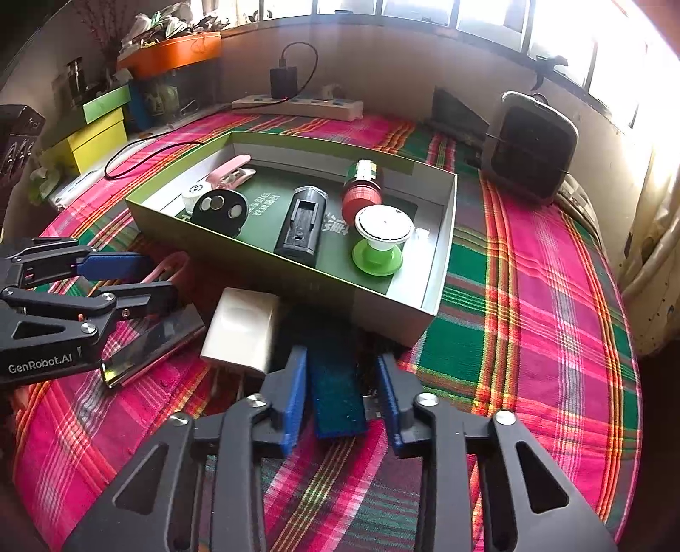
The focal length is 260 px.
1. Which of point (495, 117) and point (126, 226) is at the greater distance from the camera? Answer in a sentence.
Depth comparison of point (495, 117) and point (126, 226): the farther is point (495, 117).
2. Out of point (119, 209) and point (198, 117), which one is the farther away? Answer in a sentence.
Comparing point (198, 117) and point (119, 209), the more distant object is point (198, 117).
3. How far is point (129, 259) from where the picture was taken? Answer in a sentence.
The camera sees point (129, 259) at a depth of 5.3 inches.
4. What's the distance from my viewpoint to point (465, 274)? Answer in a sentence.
The depth at point (465, 274) is 6.7 inches.
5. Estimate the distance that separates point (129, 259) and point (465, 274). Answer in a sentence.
A string stretched from point (129, 259) to point (465, 274) would measure 9.2 inches.
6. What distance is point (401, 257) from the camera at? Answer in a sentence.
From the viewpoint of this photo, point (401, 257) is 6.6 inches away.
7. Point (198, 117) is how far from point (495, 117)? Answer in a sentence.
Point (198, 117) lies at a distance from point (495, 117) of about 22.1 inches.
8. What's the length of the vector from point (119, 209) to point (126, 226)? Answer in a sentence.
Taking depth into account, point (119, 209) and point (126, 226) are 2.2 inches apart.
